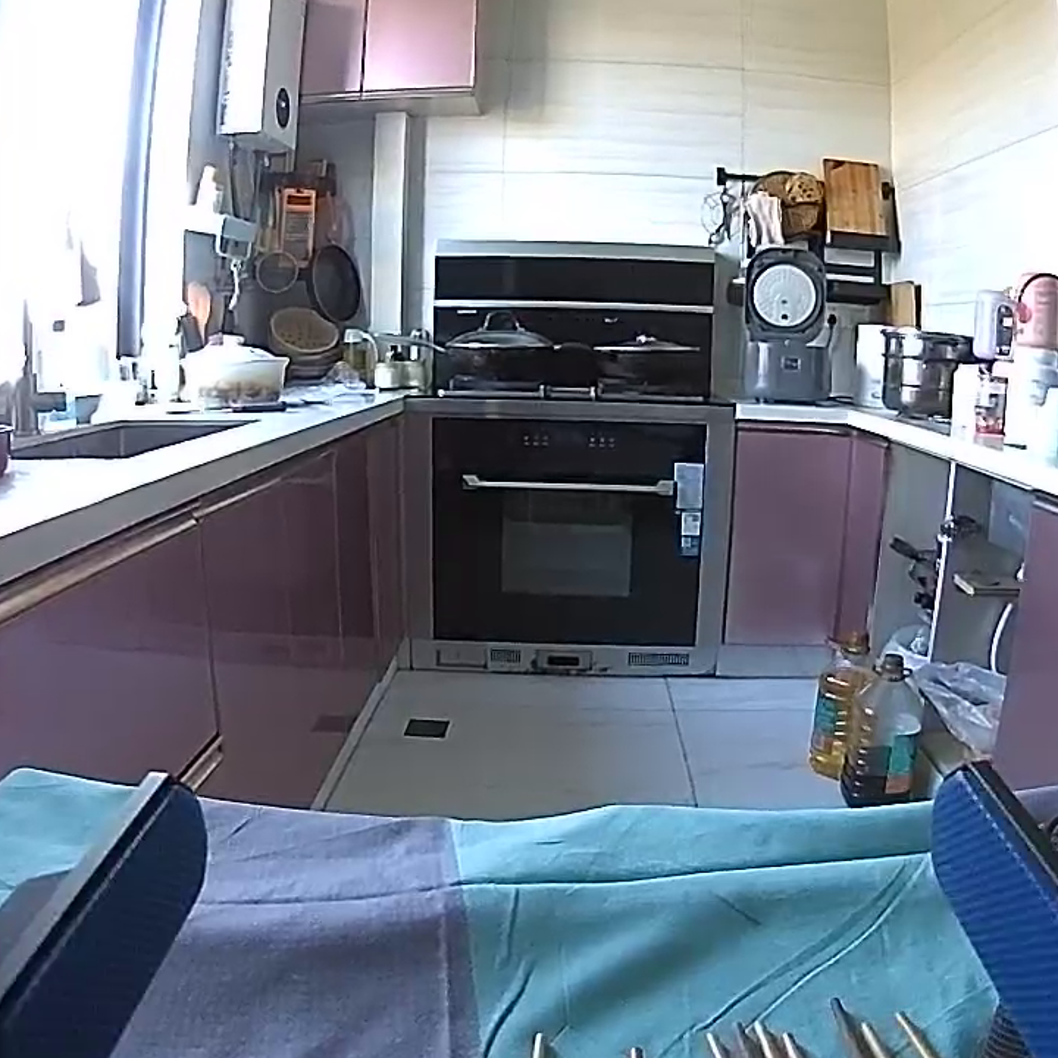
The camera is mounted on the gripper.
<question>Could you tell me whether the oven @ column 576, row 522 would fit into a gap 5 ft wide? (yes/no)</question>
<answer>yes</answer>
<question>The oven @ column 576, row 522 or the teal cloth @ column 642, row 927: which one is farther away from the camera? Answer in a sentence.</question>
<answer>It's the oven.</answer>
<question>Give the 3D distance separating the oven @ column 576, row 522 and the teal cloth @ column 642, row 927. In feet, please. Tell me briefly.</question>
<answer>About 7 ft.</answer>
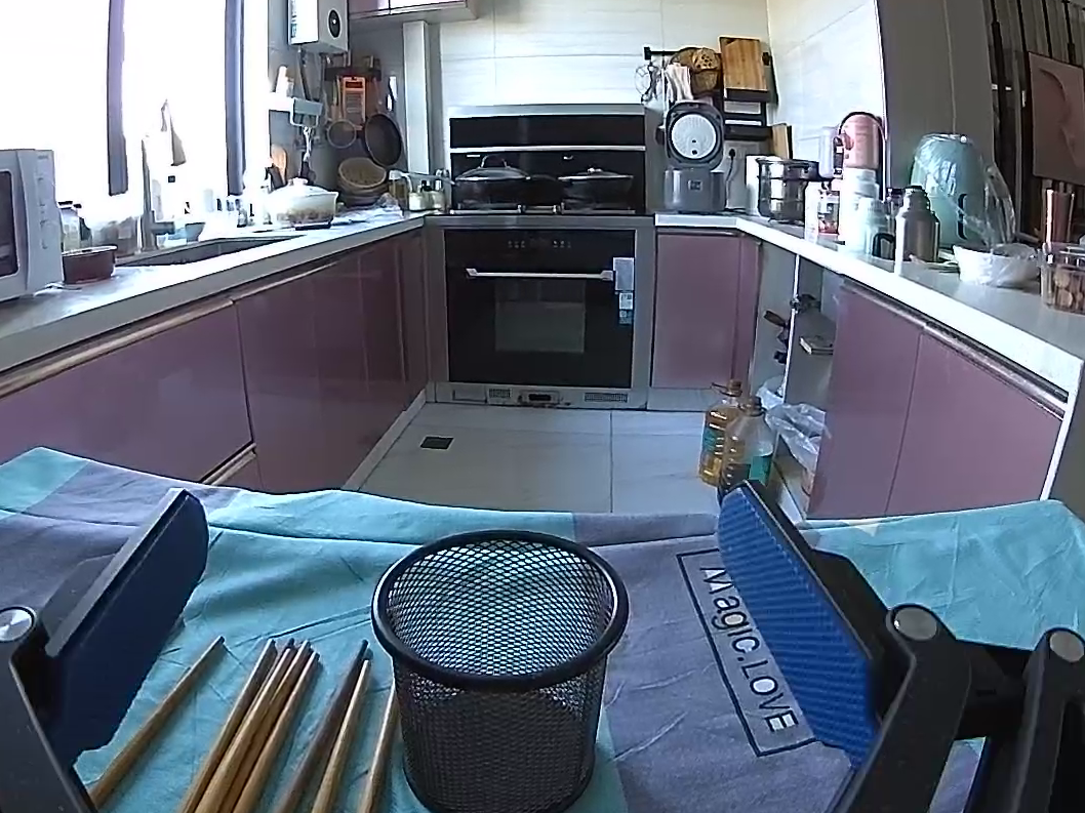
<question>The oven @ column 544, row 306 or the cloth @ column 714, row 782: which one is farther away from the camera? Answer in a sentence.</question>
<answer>It's the oven.</answer>
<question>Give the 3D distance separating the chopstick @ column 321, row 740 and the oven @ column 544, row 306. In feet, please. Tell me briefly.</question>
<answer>About 8 ft.</answer>
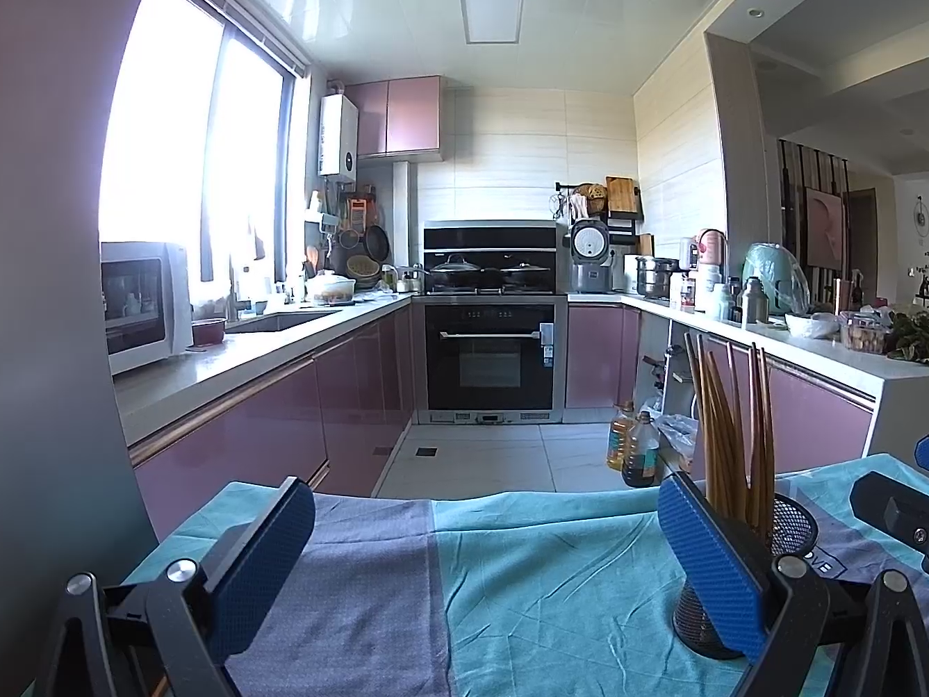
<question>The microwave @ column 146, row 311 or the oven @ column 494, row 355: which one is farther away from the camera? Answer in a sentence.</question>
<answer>It's the oven.</answer>
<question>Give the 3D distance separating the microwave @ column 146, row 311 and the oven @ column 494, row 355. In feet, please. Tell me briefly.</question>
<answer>About 7 ft.</answer>
